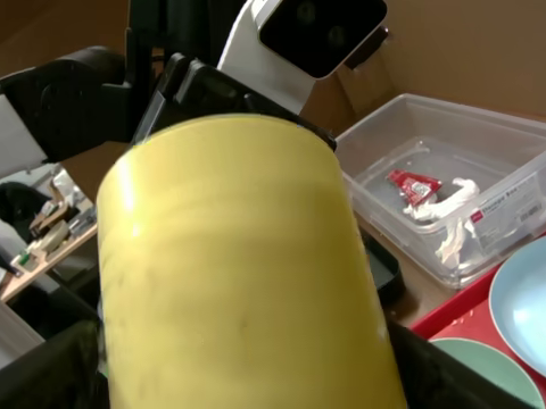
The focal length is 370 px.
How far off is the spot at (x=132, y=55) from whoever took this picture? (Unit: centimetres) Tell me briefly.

Estimated at 21.3 cm.

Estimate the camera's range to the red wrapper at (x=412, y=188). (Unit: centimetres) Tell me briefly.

I'd estimate 57.5 cm.

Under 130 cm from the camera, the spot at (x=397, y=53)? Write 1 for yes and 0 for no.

1

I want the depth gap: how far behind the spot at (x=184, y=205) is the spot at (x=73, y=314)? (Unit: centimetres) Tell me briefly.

Approximately 236.7 cm.

